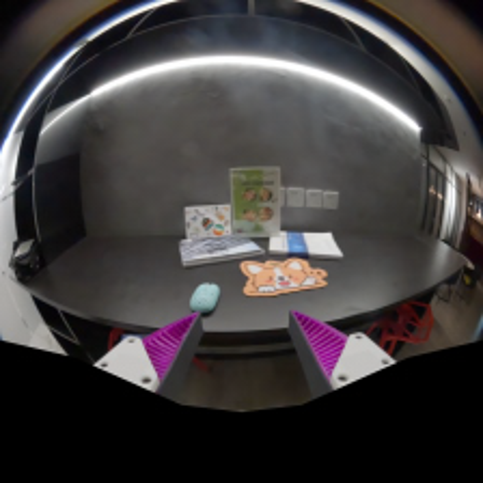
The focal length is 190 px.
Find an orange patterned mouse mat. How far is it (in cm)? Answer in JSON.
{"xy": [281, 274], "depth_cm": 57.5}
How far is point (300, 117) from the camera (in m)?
0.741
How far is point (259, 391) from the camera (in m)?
0.938
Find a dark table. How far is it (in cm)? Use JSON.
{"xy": [130, 277], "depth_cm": 52.9}
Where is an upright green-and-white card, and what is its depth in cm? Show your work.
Position in the image: (255, 201)
Opposite edges: (254, 167), (254, 236)
Span in the image = 236 − 167 = 69 px
Physical span ≈ 30.8 cm
Depth = focal length × physical span / span in the image = 190 × 30.8 / 69 = 84.8 cm
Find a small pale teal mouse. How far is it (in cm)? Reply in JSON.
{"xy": [205, 298], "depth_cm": 42.0}
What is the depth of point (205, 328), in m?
0.367
